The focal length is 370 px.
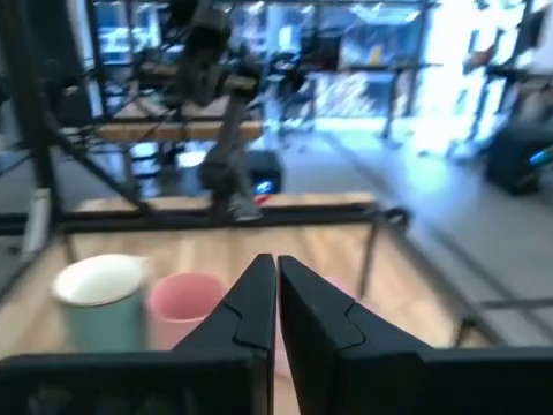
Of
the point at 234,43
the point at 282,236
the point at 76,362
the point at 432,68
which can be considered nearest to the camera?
the point at 76,362

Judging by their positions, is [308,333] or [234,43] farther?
[234,43]

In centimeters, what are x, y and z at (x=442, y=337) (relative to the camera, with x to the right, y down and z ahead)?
(23.8, 18.6, 55.5)

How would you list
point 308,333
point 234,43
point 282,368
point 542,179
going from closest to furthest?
1. point 308,333
2. point 282,368
3. point 234,43
4. point 542,179

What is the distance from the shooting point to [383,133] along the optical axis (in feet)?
15.448

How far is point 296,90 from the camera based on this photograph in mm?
4340

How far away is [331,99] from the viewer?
447.6 cm

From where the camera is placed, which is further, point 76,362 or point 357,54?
point 357,54

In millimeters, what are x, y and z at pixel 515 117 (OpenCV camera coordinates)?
(2396, -911, 3933)

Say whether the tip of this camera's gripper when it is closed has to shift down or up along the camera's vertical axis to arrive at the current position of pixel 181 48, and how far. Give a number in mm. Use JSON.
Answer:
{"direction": "up", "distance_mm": 241}

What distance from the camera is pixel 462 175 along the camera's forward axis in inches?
152.08

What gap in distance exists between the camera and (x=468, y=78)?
14.094 ft

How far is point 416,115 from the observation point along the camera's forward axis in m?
4.585

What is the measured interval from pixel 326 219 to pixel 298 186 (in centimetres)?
254.8

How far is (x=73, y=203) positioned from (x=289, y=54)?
3771mm

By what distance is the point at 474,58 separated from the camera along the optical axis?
13.742ft

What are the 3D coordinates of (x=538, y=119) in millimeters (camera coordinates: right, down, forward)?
(2495, -843, 3750)

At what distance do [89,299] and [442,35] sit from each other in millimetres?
4814

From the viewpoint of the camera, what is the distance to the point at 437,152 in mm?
4515

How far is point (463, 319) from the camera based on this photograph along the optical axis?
584 mm

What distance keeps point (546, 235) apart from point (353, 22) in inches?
113.17

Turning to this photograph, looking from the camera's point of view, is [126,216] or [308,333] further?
[126,216]

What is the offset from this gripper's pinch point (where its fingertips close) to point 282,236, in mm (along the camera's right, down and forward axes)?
(10, 45, 700)

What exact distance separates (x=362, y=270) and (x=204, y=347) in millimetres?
671

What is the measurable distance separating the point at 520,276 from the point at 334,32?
2.932m

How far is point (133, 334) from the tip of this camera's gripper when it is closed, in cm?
32.3

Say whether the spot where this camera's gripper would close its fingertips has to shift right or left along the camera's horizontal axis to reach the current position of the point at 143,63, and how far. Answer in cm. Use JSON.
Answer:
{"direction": "left", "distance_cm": 19.3}
